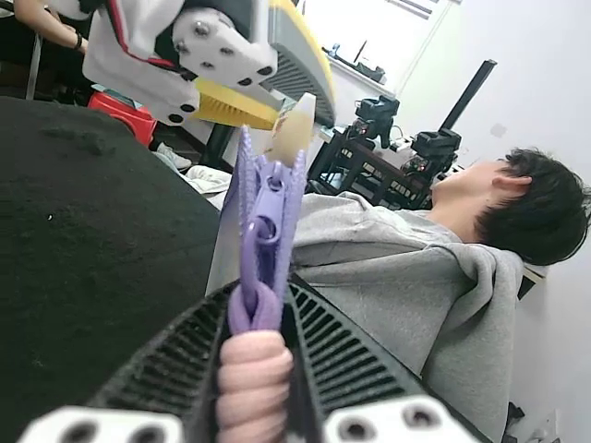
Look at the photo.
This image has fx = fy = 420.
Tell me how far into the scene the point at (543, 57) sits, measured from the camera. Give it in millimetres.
1630
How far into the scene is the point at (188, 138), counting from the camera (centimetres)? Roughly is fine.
278
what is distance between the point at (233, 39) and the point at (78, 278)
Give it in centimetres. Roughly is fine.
35
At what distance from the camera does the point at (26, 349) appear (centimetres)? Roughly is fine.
32
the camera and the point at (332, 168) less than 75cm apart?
Nope
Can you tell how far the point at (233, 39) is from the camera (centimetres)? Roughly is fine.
14
